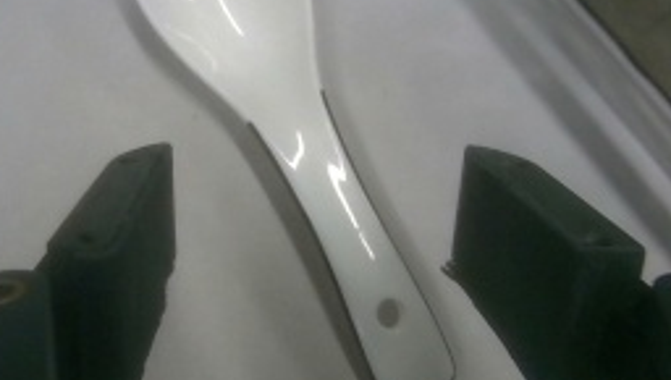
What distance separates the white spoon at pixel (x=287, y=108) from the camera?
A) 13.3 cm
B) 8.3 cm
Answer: A
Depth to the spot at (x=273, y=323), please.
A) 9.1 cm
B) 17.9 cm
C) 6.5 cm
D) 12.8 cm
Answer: D
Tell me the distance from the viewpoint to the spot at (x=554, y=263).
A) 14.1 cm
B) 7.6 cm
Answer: B
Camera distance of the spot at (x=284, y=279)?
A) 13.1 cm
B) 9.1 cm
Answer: A
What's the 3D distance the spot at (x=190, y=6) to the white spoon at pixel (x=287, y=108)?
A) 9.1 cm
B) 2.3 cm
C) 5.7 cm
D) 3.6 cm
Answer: D
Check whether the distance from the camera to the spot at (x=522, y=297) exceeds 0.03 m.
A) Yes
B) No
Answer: A
